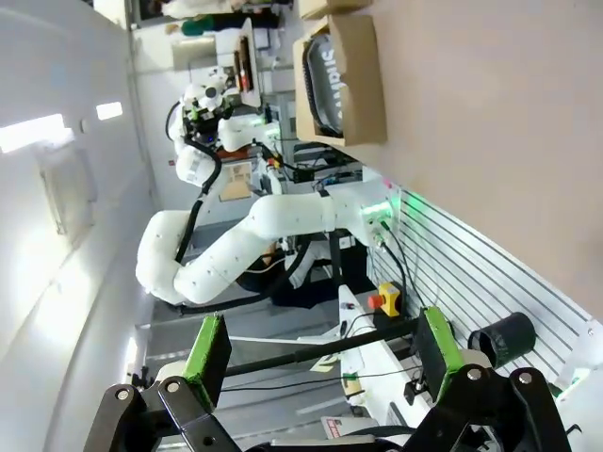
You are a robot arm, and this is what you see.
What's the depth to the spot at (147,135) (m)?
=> That's 5.513m.
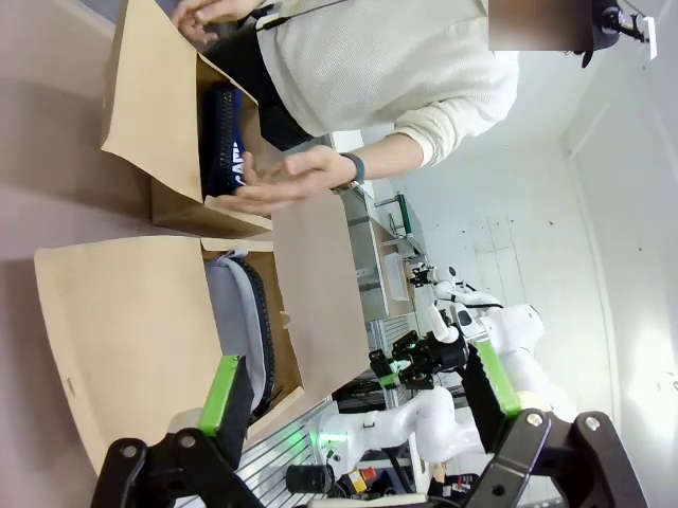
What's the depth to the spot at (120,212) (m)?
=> That's 0.402m.
